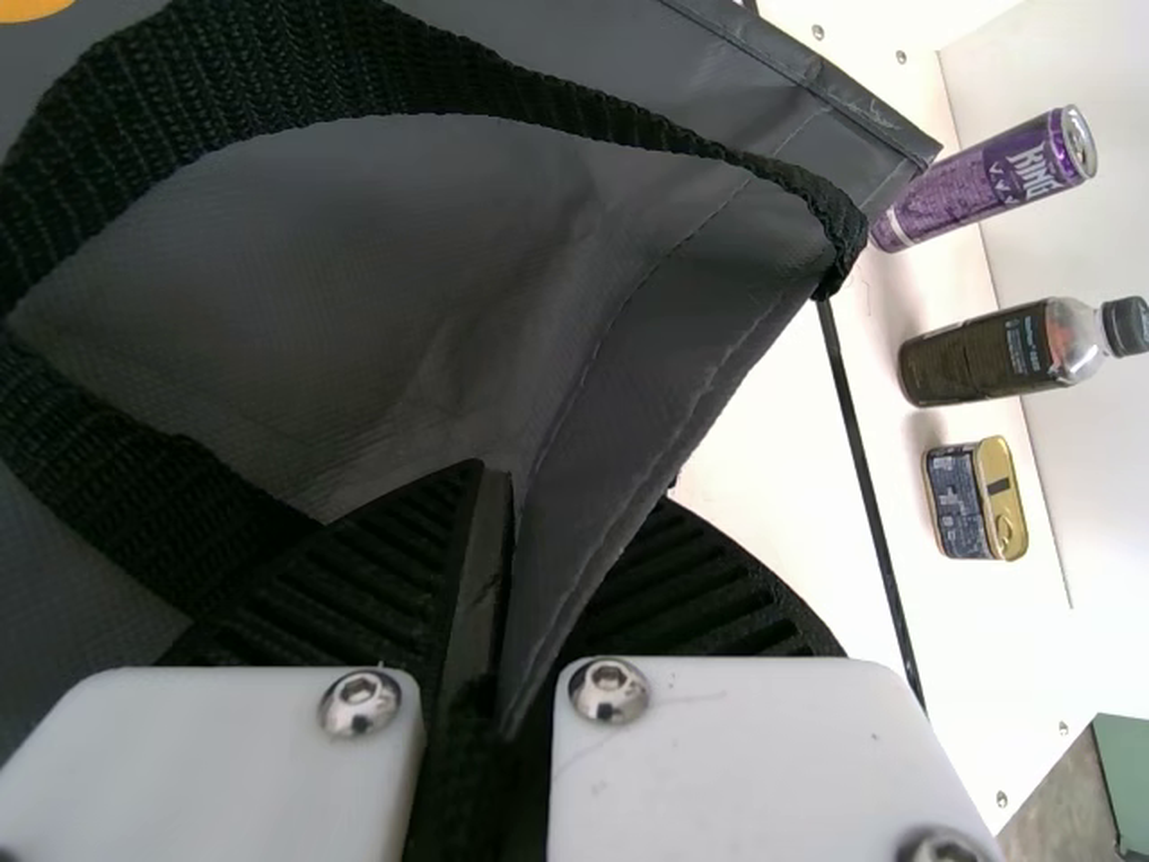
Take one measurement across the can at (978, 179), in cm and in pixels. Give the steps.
Physical span ~ 5.1 cm
Edges: (967, 150), (992, 213)
Span in the image = sqrt((992 - 967)**2 + (213 - 150)**2) = 68 px
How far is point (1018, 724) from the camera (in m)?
0.607
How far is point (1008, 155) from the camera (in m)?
0.494
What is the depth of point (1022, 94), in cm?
66.6
